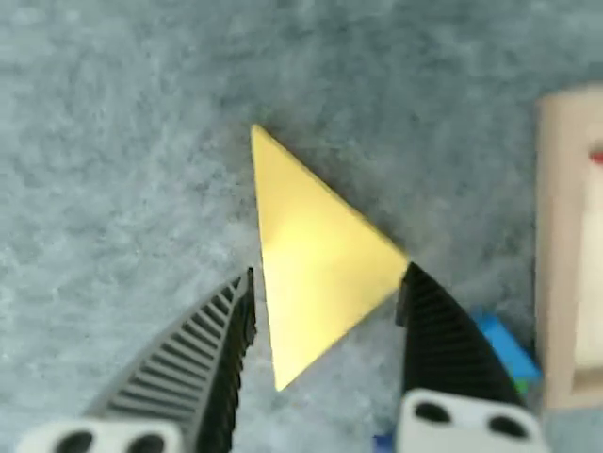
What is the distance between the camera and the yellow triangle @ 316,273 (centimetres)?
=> It's 13 cm away.
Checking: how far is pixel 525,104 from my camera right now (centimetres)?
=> Close to 12 cm.
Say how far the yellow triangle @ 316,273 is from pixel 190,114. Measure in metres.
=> Close to 0.06 m.
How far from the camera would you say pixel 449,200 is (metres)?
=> Its depth is about 0.13 m.
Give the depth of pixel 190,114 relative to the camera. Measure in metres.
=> About 0.12 m.
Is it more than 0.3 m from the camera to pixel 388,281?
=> No
